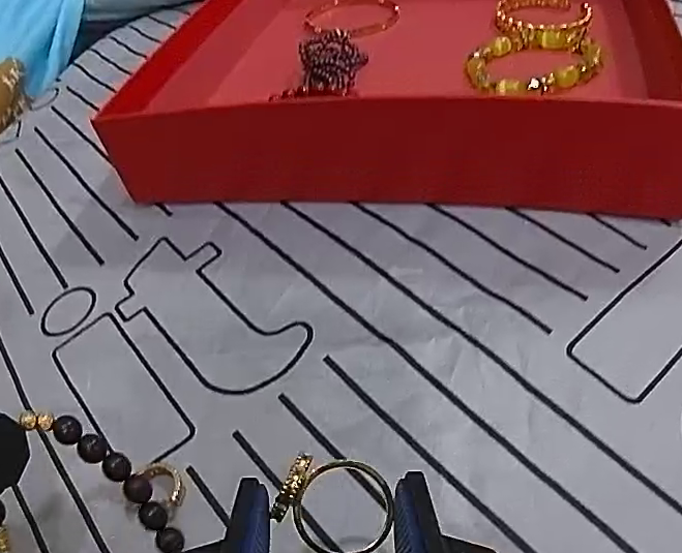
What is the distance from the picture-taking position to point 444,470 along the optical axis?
170 mm

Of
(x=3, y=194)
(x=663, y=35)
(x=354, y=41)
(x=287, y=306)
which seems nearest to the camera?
(x=287, y=306)

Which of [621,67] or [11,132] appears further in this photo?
[11,132]

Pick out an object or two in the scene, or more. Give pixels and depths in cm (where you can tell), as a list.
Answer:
- small studded ring [290, 480]
- grey striped sheet [642, 423]: 16.6 cm
- dark chain [331, 66]
- red tray [414, 164]: 23.1 cm
- dark bead bracelet [124, 474]
- thin gold ring [344, 511]

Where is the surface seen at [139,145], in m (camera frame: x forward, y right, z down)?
(0.257, -0.084, -0.056)

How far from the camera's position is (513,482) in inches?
6.43

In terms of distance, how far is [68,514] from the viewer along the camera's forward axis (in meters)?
0.18

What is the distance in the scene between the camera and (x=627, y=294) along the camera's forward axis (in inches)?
7.78

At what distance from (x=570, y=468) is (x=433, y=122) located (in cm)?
12.2

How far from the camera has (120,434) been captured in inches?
7.84

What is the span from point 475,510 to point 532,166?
0.394ft

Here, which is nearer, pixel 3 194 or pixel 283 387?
pixel 283 387

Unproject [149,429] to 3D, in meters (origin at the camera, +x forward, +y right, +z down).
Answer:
(0.198, -0.063, 0.049)

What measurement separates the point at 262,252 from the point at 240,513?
15.0 cm

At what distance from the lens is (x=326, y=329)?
0.21 meters

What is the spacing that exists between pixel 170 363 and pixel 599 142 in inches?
6.53

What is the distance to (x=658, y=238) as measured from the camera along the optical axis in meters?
0.21

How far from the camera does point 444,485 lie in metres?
0.17
